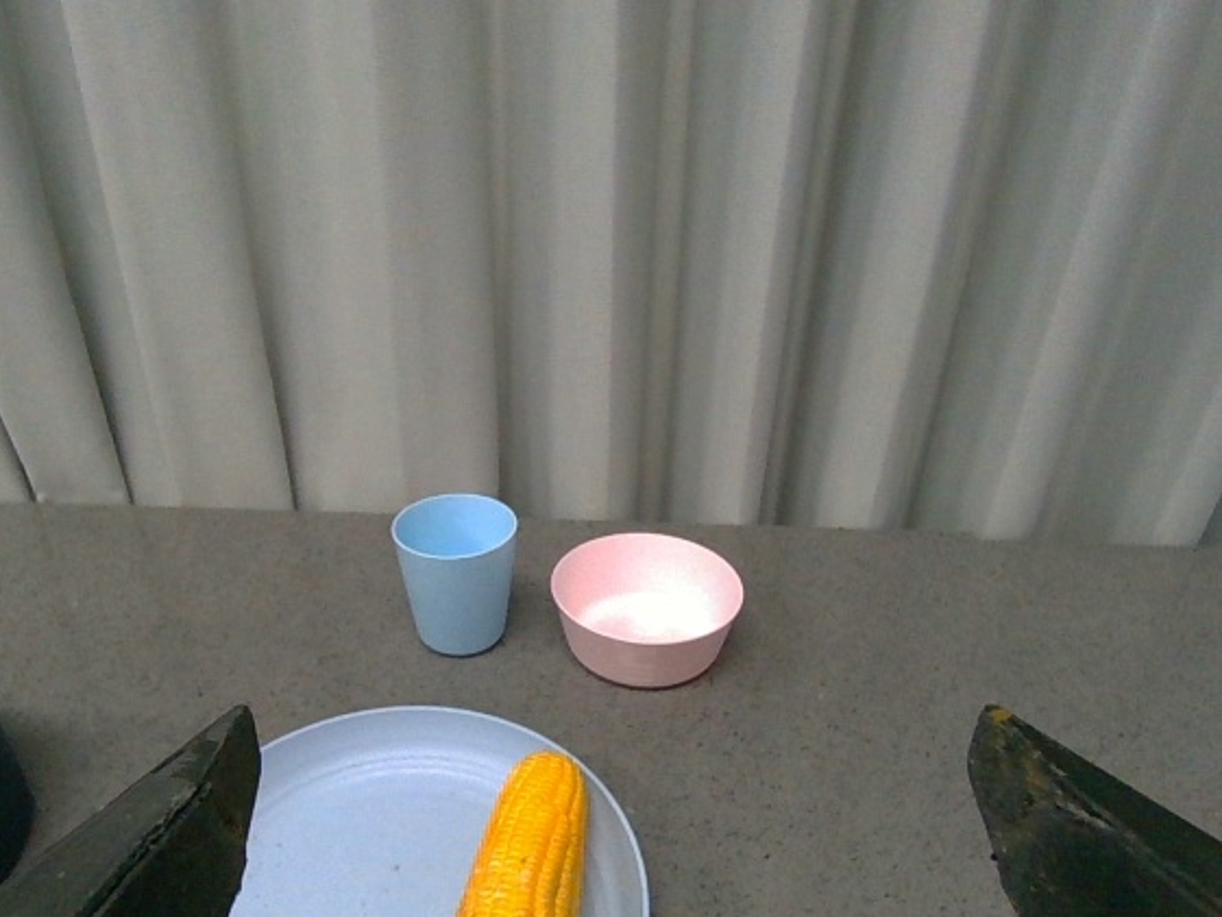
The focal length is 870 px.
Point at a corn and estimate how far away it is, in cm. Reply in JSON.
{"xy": [508, 902], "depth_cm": 34.1}
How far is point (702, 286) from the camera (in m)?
0.640
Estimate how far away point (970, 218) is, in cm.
59.5
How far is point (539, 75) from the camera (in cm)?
56.6
